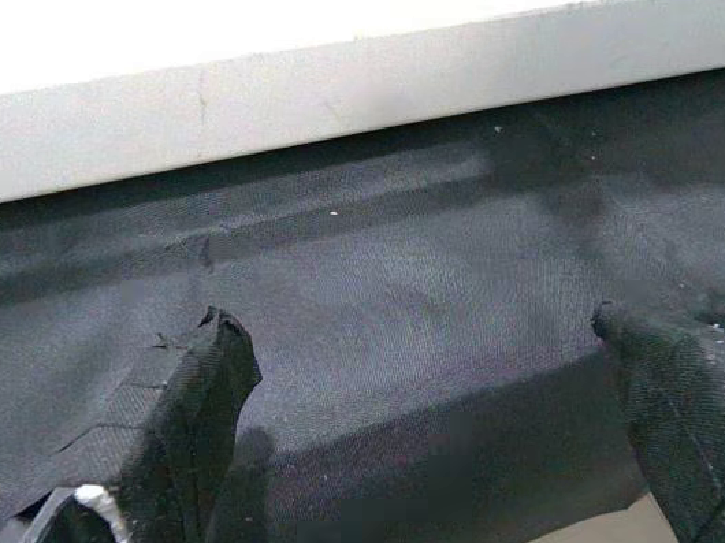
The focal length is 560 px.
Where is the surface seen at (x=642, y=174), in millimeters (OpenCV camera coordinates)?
(99, -34, 192)

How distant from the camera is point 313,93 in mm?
170

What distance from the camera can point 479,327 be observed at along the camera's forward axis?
15.2 centimetres

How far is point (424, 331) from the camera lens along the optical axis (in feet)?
0.50

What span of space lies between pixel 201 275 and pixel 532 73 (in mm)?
128

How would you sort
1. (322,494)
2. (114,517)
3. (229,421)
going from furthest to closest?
(322,494)
(229,421)
(114,517)

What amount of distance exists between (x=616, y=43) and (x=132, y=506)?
0.661ft

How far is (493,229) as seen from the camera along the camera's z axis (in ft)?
0.58

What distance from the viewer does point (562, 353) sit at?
14.6 cm

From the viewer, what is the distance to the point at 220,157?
0.17 metres

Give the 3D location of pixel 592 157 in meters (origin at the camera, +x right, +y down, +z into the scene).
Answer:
(0.084, -0.041, 0.199)

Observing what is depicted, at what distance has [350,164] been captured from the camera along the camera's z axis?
0.621ft

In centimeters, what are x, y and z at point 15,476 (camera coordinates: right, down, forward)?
(-7.4, 4.4, 12.3)

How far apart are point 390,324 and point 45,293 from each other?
95mm

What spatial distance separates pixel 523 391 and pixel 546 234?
0.187 ft

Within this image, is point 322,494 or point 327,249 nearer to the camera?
point 322,494

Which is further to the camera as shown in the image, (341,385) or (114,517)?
(341,385)

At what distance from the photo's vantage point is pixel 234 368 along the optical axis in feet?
0.31

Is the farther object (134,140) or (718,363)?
(134,140)

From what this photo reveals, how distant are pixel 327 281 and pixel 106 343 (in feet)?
0.20

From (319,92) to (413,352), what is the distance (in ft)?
0.27

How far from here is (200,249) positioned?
16.9cm

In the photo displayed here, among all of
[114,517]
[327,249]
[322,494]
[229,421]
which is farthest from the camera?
[327,249]
